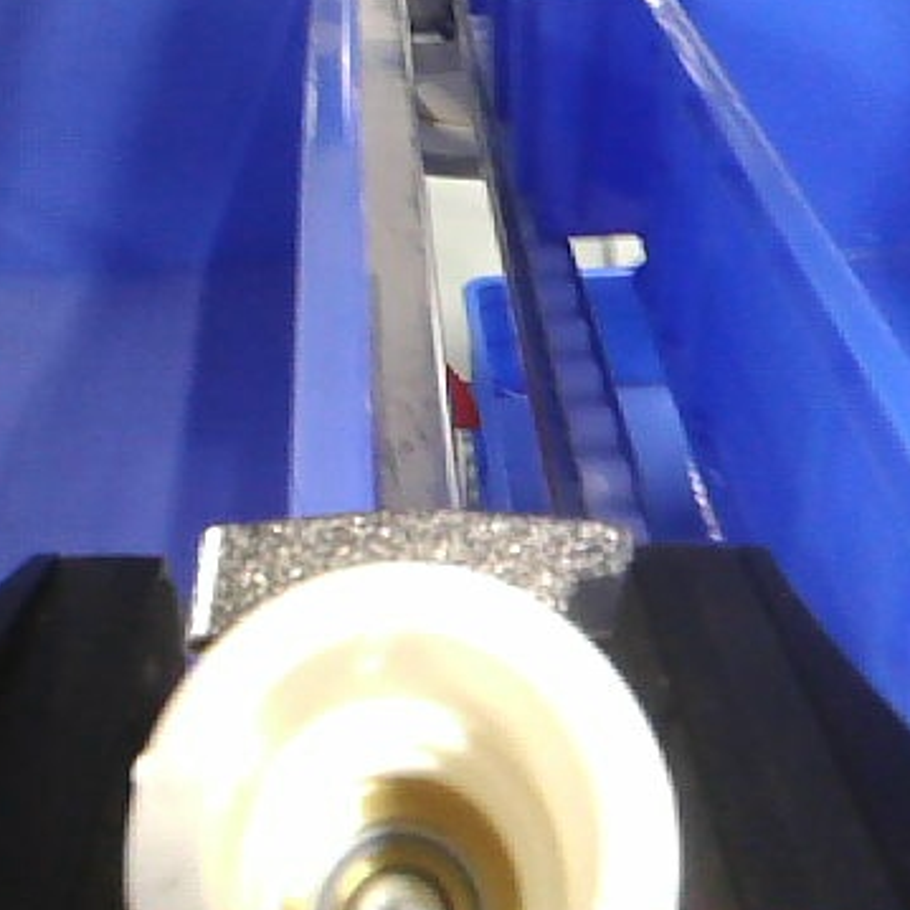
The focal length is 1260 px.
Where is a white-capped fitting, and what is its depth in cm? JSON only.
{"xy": [409, 741], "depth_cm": 9.8}
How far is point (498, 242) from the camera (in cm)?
68.9
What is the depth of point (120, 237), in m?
0.66
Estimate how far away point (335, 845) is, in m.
0.10
